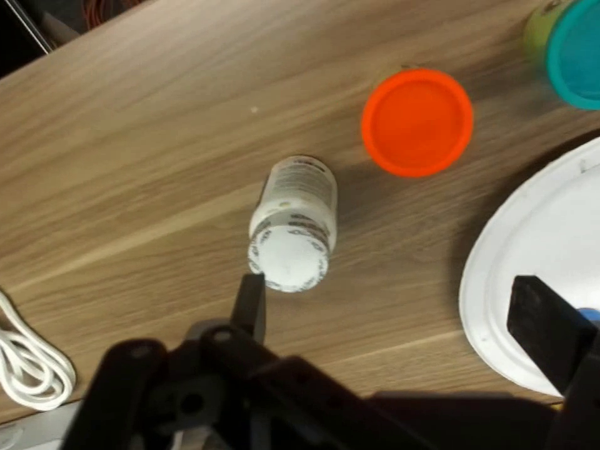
From the viewpoint of this photo, the surface at (382, 121) is 22 cm away.
The surface at (132, 70) and the surface at (190, 163) sit about 6 cm from each other.
Measured point to point, the surface at (172, 244) and the surface at (104, 60) are 13 cm apart.
The surface at (172, 244) appears at a camera distance of 32 cm.
The surface at (104, 60) has a depth from the camera of 27 cm.
Given the surface at (515, 282) and the surface at (190, 163), the farther one from the lens is the surface at (190, 163).
The depth of the surface at (132, 70) is 27 cm.
The surface at (207, 20) is at a depth of 25 cm.
